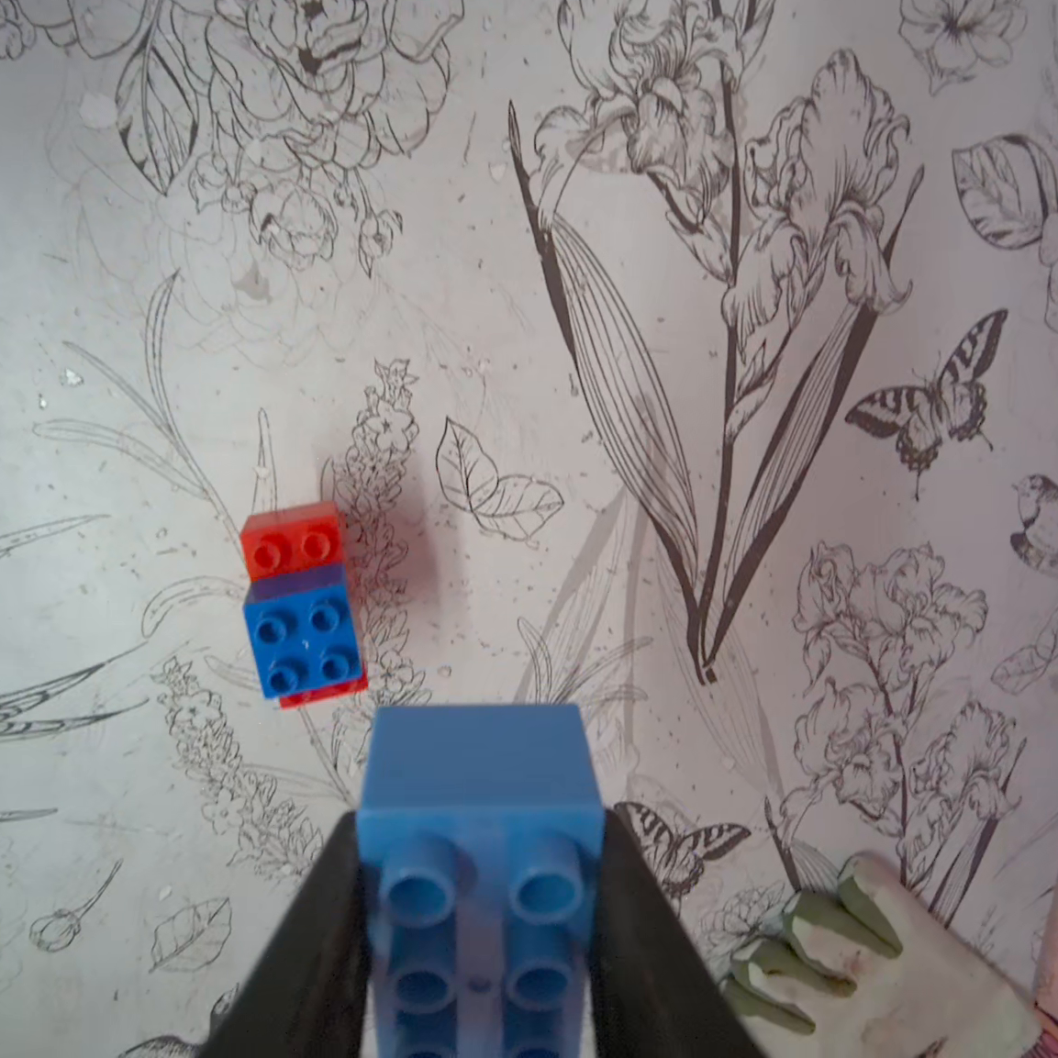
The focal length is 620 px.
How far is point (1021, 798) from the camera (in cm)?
40.4
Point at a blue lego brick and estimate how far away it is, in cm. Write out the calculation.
Pixel: (300, 608)
Edges: (290, 574), (314, 689)
Size in the image = sqrt((314 - 290)**2 + (689 - 574)**2) = 117 px
Real size ~ 3.6 cm
Depth = focal length * real size / size in the image = 620 * 3.6 / 117 = 19.1 cm
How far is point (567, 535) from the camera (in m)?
0.291
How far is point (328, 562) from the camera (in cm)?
21.1
